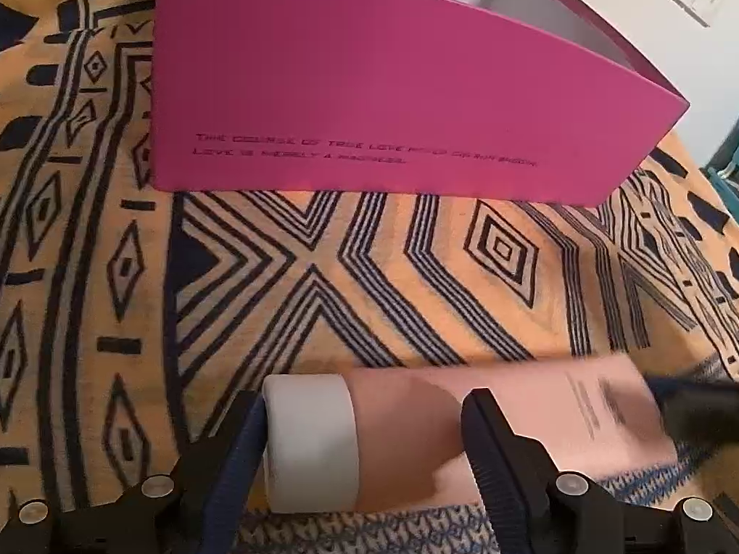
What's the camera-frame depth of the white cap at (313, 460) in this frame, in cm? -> 11.0 centimetres.
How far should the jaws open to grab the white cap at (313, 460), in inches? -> 0.9 inches.
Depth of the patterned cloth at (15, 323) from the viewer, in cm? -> 12.3 centimetres.
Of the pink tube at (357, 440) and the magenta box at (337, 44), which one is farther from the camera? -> The magenta box.
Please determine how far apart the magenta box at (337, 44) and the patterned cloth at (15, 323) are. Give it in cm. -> 15.3 centimetres.
